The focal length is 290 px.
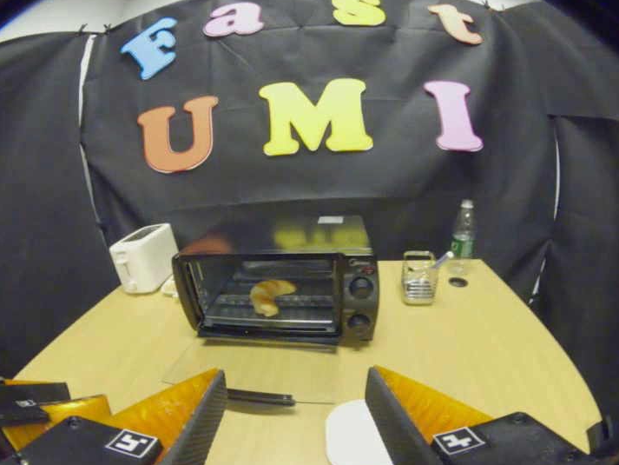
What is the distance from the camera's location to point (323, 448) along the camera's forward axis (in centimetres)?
25.2

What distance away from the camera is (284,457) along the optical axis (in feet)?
0.774

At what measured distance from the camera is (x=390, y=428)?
0.282 ft

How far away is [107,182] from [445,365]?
1.203m

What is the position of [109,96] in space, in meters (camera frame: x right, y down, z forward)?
(-0.764, -0.656, 0.758)

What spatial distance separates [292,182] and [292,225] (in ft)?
1.223

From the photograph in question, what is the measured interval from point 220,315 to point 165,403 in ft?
1.409

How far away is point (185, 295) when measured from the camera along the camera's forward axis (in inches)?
17.83

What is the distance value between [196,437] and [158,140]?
1.016 meters

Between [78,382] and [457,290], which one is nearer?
[78,382]

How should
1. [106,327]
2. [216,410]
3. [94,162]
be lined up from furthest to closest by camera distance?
1. [94,162]
2. [106,327]
3. [216,410]

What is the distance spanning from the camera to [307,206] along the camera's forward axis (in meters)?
0.918

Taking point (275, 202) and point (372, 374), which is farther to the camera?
point (275, 202)

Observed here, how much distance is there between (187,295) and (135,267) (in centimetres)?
30.8

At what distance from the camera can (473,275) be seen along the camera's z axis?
0.677 meters

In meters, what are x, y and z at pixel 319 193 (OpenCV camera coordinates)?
(0.032, -0.146, 0.908)

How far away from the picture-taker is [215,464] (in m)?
0.216

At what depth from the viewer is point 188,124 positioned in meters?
0.832

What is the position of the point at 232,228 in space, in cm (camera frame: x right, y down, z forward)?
(-16.9, -1.3, 59.8)

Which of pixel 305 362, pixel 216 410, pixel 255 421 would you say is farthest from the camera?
pixel 305 362

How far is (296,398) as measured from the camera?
34.5 centimetres

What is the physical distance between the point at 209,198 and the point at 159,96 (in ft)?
1.639

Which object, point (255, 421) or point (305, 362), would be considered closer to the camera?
point (255, 421)
